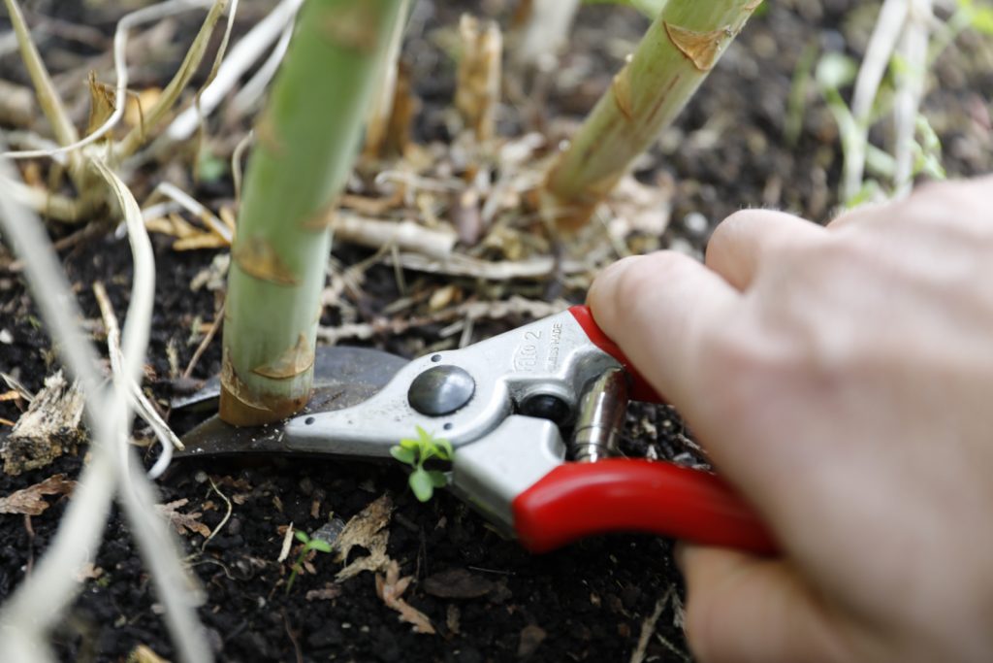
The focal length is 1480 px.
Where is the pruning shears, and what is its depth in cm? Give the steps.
Pixel: (513, 436)
Endpoints: (201, 396), (767, 530)
Size in the image = sqrt((767 - 201)^2 + (530 - 396)^2) = 582 px
Actual size ≈ 14.8 cm
Distance = focal length * actual size / size in the image = 1480 * 14.8 / 582 = 37.6 cm
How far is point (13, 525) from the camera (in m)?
0.375
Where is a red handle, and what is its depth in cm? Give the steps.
Pixel: (635, 506)
Endpoints: (514, 500), (752, 512)
Size in the image = sqrt((752 - 514)^2 + (512 - 500)^2) = 238 px
Actual size ≈ 5.6 cm
Distance = focal length * actual size / size in the image = 1480 * 5.6 / 238 = 34.8 cm
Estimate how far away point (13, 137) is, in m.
0.478
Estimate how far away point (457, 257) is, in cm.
46.8
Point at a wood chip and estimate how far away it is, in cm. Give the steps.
Pixel: (398, 604)
Endpoints: (381, 574), (427, 634)
Size in the image = sqrt((427 - 381)^2 + (634 - 574)^2) = 76 px
Actual size ≈ 1.9 cm
Distance = focal length * actual size / size in the image = 1480 * 1.9 / 76 = 37.0 cm
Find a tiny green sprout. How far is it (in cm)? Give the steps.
Pixel: (418, 459)
Endpoints: (418, 426), (427, 500)
Size in the image = sqrt((427 - 418)^2 + (500 - 426)^2) = 75 px
Actual size ≈ 1.8 cm
Distance = focal length * actual size / size in the image = 1480 * 1.8 / 75 = 35.5 cm
